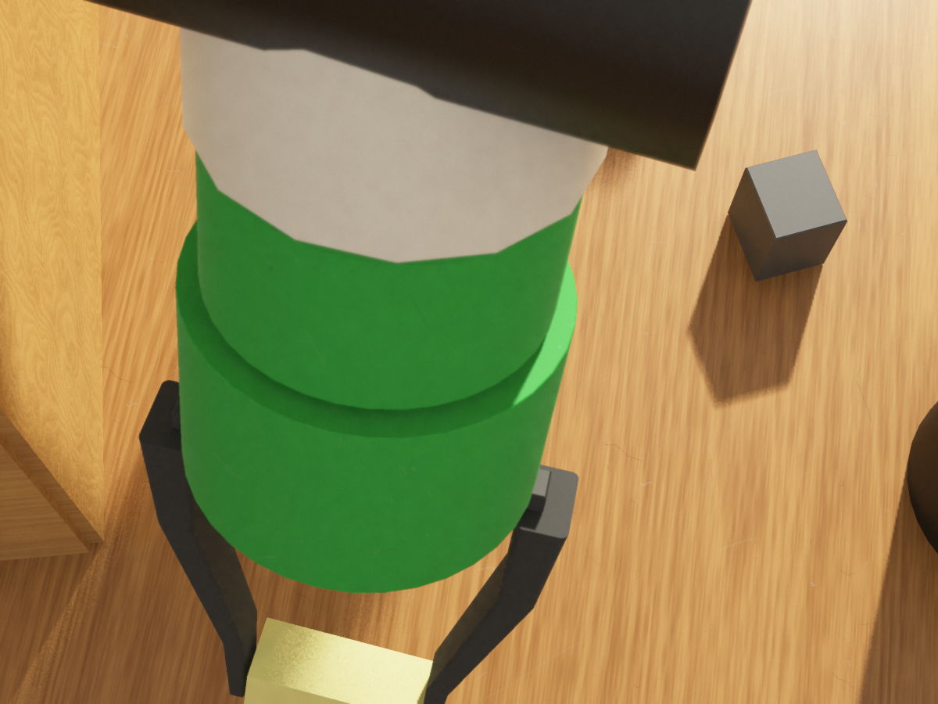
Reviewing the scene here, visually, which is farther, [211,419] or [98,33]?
[98,33]

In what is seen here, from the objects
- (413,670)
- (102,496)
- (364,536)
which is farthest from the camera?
(102,496)

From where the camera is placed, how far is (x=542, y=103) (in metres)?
0.211

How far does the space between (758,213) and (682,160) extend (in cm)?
34.7

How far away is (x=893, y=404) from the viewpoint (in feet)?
1.839

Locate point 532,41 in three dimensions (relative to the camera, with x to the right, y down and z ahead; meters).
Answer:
(0.008, -0.040, 0.196)

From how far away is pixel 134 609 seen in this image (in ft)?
1.722

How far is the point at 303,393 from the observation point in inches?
11.04

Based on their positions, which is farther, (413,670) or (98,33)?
(98,33)

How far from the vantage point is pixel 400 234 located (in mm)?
243

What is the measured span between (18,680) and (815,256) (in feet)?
1.074

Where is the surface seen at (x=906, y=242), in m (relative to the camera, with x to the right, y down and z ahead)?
(0.171, -0.043, 0.586)

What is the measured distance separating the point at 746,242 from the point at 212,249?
0.338 m

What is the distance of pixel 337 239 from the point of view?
24.7 centimetres

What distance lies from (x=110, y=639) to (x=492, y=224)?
0.326 meters

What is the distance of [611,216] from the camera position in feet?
1.927

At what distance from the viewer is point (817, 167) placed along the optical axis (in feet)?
1.822
